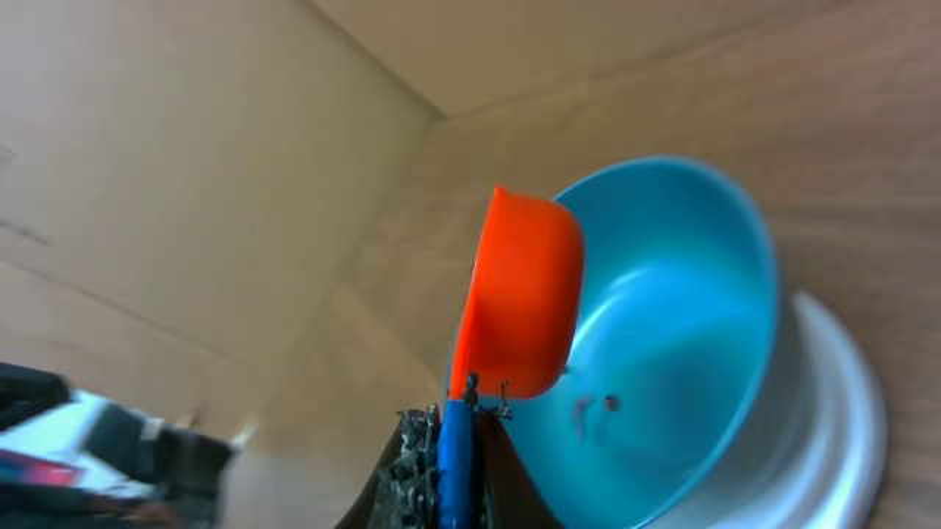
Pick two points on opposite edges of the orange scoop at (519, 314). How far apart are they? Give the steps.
Real span ≈ 5.3 cm
Edges: (505, 379), (546, 200)
Apparent span = √((546 − 505)² + (379 − 200)²) = 184 px
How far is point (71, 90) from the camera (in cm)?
70.2
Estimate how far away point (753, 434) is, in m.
0.150
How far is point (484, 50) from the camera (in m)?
0.620
